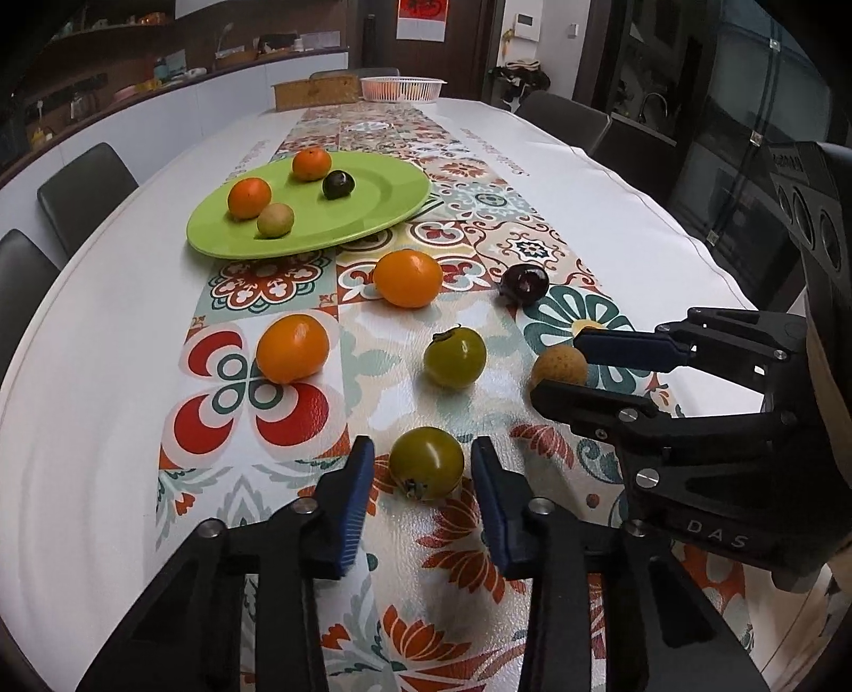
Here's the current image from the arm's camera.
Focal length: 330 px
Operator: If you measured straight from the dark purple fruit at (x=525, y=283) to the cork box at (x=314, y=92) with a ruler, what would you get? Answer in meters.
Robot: approx. 0.967 meters
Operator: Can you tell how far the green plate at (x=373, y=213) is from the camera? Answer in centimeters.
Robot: approx. 23.4 centimeters
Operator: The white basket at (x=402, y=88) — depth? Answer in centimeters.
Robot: approx. 68.9 centimeters
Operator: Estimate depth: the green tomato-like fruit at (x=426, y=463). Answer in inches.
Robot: approx. 4.3 inches
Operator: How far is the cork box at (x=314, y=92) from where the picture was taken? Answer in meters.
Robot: approx. 0.675 meters
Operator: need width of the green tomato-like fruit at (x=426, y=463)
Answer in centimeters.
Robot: approx. 2.7 centimeters
